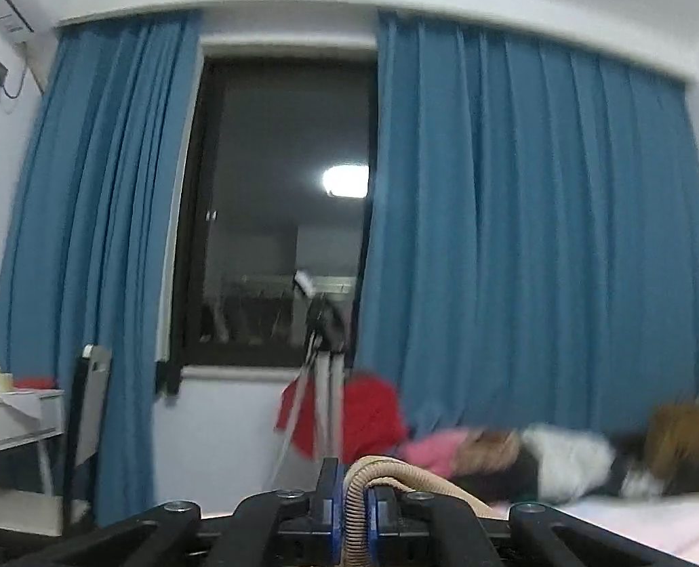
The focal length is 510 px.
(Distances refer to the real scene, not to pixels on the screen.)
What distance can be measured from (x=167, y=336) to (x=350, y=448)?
2.946ft

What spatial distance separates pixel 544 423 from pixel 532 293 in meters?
0.51

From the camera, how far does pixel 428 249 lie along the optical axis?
1834mm

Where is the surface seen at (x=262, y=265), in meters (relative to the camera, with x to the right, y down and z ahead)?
(-0.356, -0.078, 2.047)

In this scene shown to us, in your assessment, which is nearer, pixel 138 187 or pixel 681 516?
pixel 681 516

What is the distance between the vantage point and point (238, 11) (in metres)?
1.97

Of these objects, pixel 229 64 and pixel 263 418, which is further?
pixel 229 64

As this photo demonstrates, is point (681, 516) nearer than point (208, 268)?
Yes

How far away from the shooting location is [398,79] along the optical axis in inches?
76.39

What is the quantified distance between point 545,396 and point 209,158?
66.58 inches

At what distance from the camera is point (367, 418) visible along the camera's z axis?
1462mm

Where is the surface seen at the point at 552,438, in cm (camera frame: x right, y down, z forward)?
(62.0, 45.9, 139.8)

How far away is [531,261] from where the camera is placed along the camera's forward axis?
73.78 inches

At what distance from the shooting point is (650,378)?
5.963ft

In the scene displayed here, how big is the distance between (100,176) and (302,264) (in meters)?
0.92

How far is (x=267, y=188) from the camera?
208.9cm

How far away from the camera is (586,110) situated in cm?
196.7

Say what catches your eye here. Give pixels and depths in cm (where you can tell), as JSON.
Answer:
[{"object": "chair", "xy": [71, 462], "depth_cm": 117.7}, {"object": "red cloth", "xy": [369, 414], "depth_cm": 146.3}, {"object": "tan garment", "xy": [355, 528]}, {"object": "tripod", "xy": [318, 394], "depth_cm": 125.3}]
